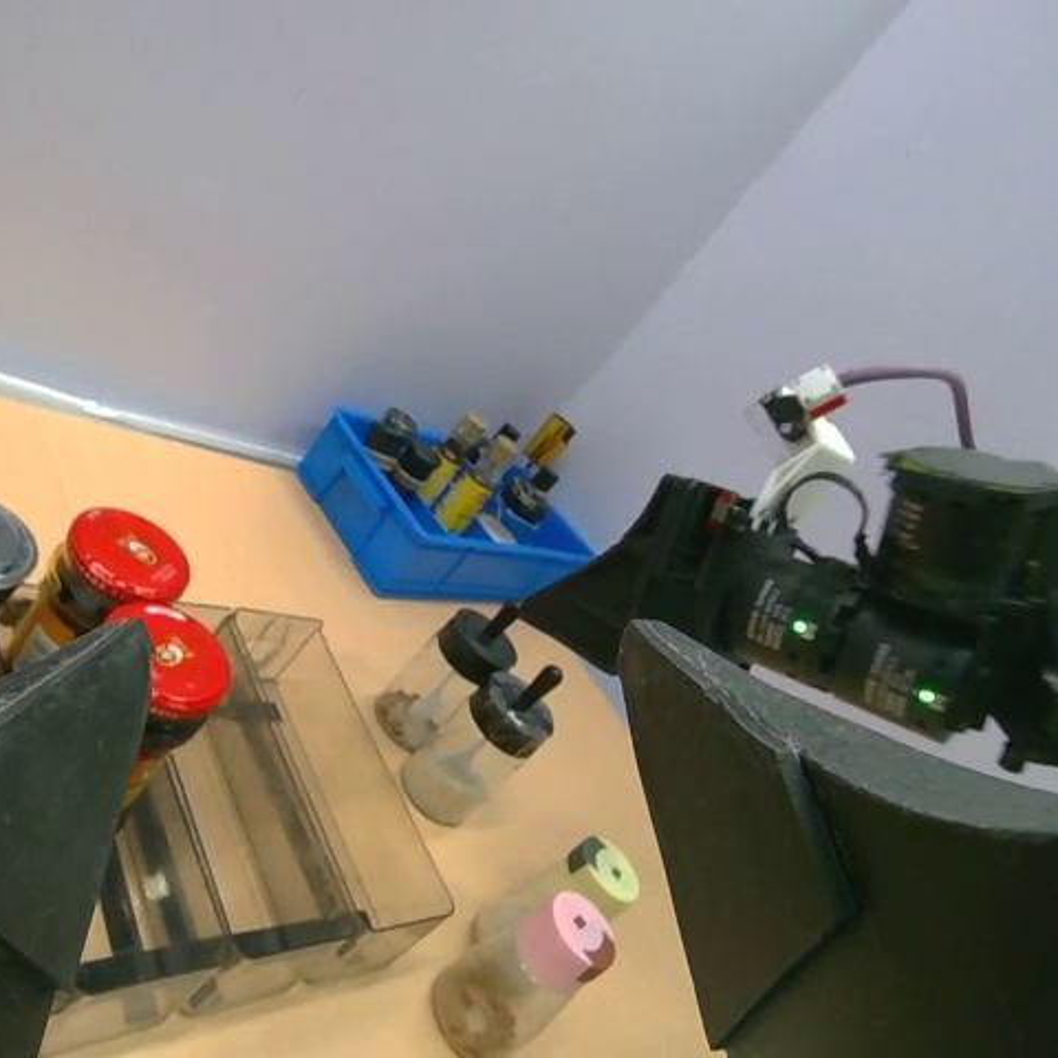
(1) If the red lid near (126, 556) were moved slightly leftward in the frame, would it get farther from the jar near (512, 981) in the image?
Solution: yes
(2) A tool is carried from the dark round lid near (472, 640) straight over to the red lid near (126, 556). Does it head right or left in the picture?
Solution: left
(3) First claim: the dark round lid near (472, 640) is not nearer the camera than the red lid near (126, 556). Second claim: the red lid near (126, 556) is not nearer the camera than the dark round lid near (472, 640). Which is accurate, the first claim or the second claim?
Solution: the first claim
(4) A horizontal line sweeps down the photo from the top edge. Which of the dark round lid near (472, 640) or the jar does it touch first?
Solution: the dark round lid
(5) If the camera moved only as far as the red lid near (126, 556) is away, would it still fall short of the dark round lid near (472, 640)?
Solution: yes
